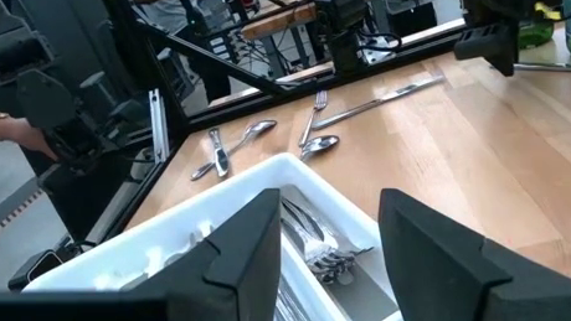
Operator: If you measured from the camera, would the spot at pixel x=274, y=176 or the spot at pixel x=384, y=310 be closer?
Robot: spot at pixel x=384, y=310
Operator: Please report the distance between the lens and the spot at pixel x=327, y=316. In inches, please. No need to be exact.
Robot: 11
Operator: Nearer to camera: the spot at pixel x=245, y=115, or the spot at pixel x=61, y=273?
Robot: spot at pixel x=61, y=273
Operator: How far is the spot at pixel x=405, y=272 from me, looking through this camera in inches? No need to be exact.
Robot: 3
Operator: Compute the depth of the spot at pixel x=268, y=81 in camera coordinates. In inches, please. No need to be exact.
Robot: 30
Operator: Estimate the true distance between the spot at pixel x=405, y=272 and the spot at pixel x=327, y=316. In inches, please. No need to be exact.
Robot: 8
